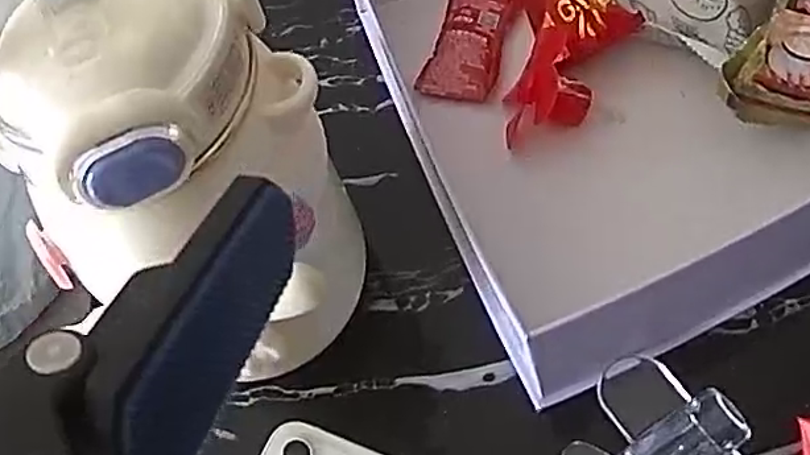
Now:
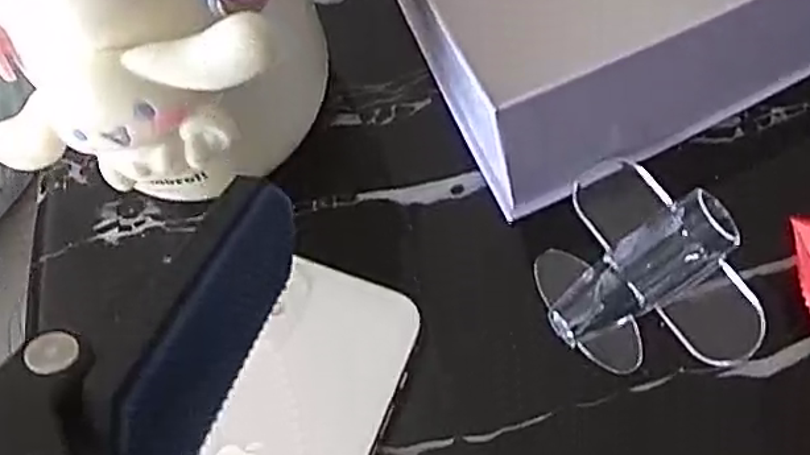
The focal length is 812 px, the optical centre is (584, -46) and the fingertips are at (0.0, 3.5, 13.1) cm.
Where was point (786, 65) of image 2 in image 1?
[802, 259]
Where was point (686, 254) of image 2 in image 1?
[701, 446]
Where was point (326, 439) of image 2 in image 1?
out of view
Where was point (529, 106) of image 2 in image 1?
[558, 330]
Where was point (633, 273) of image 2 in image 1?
out of view
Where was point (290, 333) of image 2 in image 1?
out of view
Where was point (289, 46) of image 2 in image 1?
[332, 269]
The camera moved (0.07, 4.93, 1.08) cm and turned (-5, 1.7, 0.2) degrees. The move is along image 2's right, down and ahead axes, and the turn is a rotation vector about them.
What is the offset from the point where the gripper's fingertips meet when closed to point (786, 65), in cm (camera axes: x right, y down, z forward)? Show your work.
Same point in image 1: (802, 259)
Lens distortion: too large to triangulate
Depth by eye ≈ 27.8 cm
Right of the camera ≈ 7.1 cm
Down from the camera ≈ 3.9 cm
Offset = (right, down, depth) - fingertips = (7.1, 3.9, 27.8) - (0.0, 3.5, 13.1) = (7.1, 0.4, 14.7) cm
Is that point where the fingertips would close? no
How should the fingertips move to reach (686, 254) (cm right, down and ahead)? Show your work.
Same point in image 1: (701, 446)
Lens distortion: too large to triangulate
Depth by eye ≈ 22.0 cm
Right of the camera ≈ 2.9 cm
Down from the camera ≈ 8.6 cm
Offset = (right, down, depth) - fingertips = (2.9, 8.6, 22.0) - (0.0, 3.5, 13.1) = (2.9, 5.1, 8.9) cm
Is that point where the fingertips would close? no
